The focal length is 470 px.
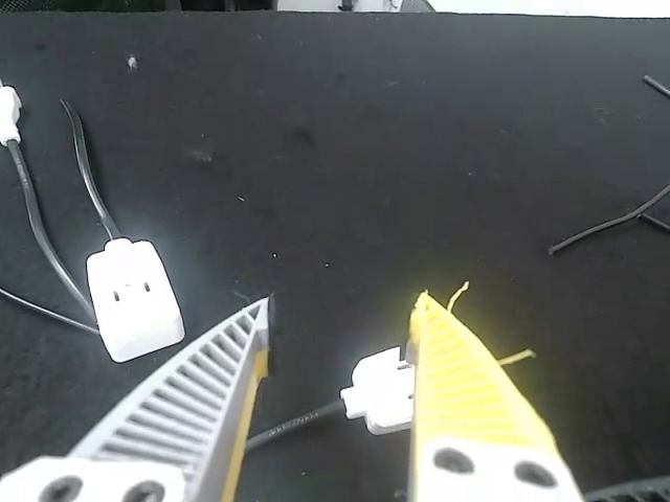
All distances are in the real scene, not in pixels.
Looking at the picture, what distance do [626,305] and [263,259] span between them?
194mm

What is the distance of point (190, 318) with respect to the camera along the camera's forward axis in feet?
0.707

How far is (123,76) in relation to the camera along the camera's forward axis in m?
0.331

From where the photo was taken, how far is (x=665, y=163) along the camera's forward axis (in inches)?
13.32

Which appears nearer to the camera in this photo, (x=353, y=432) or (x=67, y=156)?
(x=353, y=432)

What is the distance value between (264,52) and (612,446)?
0.336 m

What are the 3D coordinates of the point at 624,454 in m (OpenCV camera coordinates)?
(0.128, 0.089, 0.202)

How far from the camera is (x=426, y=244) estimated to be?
0.264 metres

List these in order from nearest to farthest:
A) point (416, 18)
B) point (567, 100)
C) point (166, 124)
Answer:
point (166, 124) → point (567, 100) → point (416, 18)

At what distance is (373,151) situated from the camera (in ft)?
1.017

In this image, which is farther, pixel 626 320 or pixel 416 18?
pixel 416 18

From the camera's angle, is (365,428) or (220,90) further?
(220,90)

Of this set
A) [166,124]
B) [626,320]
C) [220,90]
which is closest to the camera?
[626,320]

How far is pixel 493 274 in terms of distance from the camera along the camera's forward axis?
0.842 ft

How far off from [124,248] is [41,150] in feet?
0.360

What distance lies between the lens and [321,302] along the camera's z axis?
0.756 ft

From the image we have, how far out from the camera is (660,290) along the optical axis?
0.865ft

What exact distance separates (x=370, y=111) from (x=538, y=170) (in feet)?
0.396

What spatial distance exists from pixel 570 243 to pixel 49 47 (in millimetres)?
376

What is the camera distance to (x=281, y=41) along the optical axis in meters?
0.386

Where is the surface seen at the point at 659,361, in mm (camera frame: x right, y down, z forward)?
(165, 58, 234)

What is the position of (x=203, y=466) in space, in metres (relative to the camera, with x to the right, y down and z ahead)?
(-0.019, 0.035, 0.075)

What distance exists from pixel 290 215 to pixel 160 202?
0.071m
